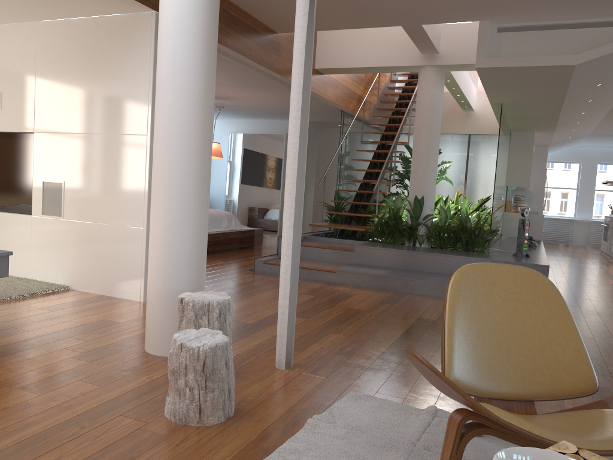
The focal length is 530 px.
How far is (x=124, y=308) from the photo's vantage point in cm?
402

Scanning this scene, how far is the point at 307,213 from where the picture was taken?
11.0m

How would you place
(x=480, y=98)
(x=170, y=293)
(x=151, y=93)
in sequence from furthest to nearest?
1. (x=480, y=98)
2. (x=151, y=93)
3. (x=170, y=293)

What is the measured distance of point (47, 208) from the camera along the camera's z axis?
462 cm

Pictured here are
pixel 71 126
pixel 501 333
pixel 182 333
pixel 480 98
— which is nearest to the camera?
pixel 501 333

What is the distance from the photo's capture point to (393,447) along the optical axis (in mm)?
2051

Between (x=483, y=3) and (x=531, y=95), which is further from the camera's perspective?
(x=531, y=95)

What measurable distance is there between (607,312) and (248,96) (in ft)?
18.4

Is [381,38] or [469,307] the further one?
[381,38]

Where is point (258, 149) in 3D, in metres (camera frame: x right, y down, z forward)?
(-0.99, -1.65, 10.89)

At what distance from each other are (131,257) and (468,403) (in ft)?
11.1

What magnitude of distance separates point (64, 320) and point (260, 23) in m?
3.61

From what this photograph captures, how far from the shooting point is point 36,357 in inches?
111

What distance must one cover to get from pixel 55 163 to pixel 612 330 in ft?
15.9

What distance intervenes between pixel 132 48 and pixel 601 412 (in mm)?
3956

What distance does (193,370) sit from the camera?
7.02 ft

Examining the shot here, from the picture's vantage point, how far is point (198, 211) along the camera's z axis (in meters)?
2.97

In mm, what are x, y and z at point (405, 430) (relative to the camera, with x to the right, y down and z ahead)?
(415, 838, 2221)

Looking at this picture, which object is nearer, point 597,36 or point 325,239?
point 597,36

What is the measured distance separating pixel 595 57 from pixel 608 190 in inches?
399

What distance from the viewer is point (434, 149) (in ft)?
21.4

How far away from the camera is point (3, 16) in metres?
4.49

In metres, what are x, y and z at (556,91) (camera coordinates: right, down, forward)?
(2.82, -1.56, 5.98)
